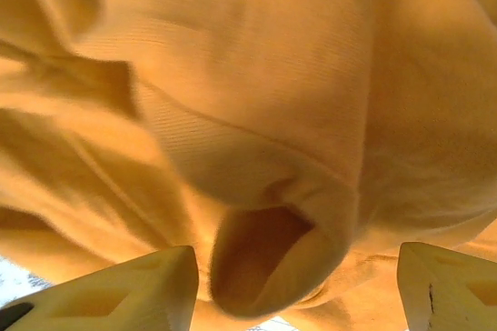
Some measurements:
**Is the cloth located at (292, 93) positioned less than 1.2 in from the arm's fingertips?**
No.

